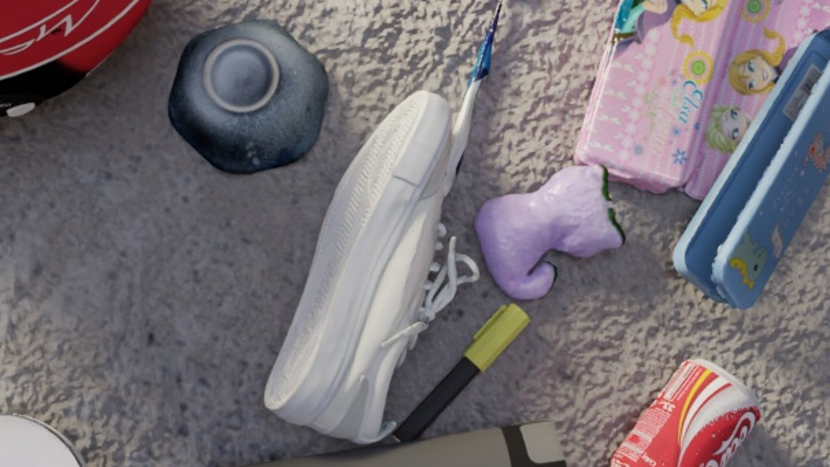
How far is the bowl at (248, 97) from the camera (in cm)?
84.9
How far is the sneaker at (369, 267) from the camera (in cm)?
84.0
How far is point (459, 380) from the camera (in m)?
0.859
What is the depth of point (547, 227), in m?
0.849
